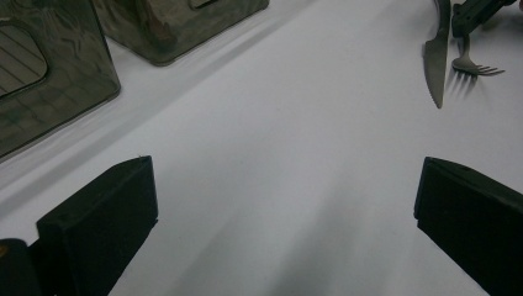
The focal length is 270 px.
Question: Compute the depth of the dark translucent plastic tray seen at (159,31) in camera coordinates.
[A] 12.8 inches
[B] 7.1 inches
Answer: [B] 7.1 inches

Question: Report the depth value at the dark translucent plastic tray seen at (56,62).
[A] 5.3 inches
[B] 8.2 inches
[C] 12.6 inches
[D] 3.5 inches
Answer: [A] 5.3 inches

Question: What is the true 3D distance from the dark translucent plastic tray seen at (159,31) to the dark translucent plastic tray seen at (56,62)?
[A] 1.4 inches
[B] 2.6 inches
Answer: [B] 2.6 inches

